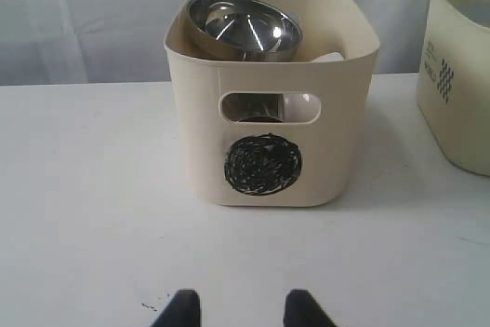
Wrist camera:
sideways + vertical offset from gripper axis to the shiny steel bowl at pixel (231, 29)
Answer: Move 7 millimetres left and 70 millimetres up.
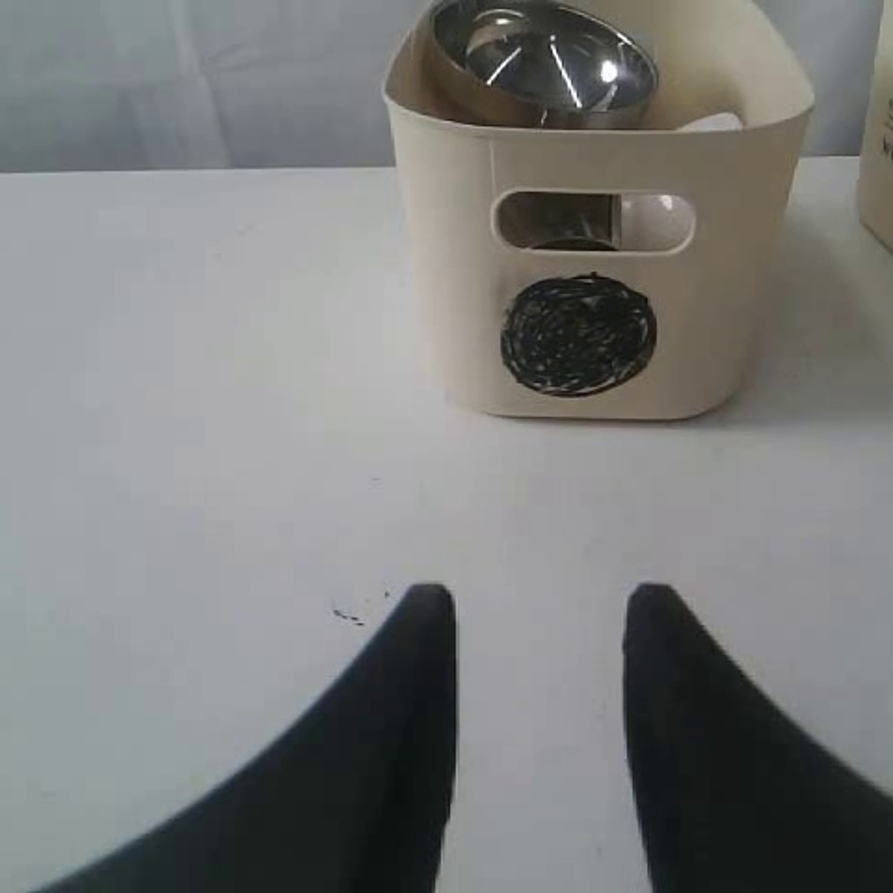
sideways + vertical offset from gripper axis to the shiny steel bowl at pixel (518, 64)
Answer: Move 8 millimetres left and 70 millimetres up.
